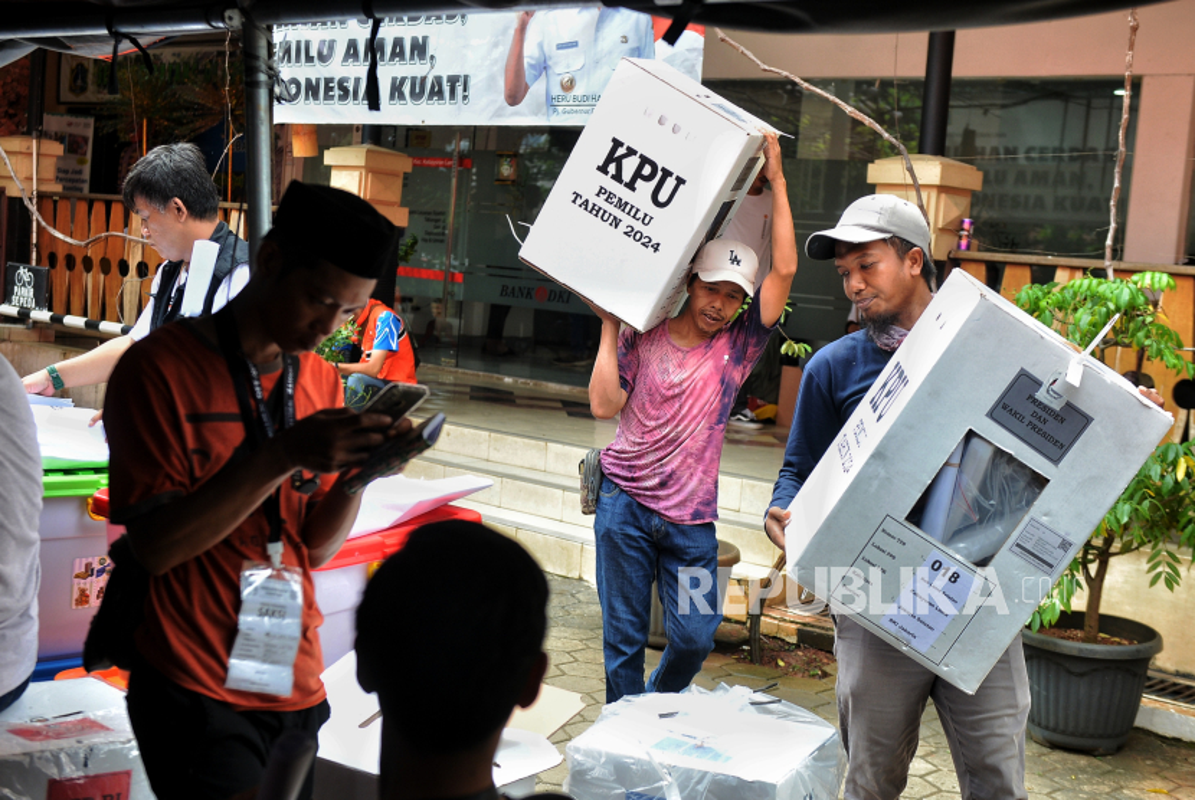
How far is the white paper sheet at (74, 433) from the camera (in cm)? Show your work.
Endpoints: (36, 436), (105, 436)
Actual span ≈ 24.8 cm
Span in pixels = 105 − 36 = 69 px
Focal length ≈ 1090 px
Distance from the camera = focal length × actual span ÷ span in pixels = 1090 × 24.8 ÷ 69 = 391.8 cm
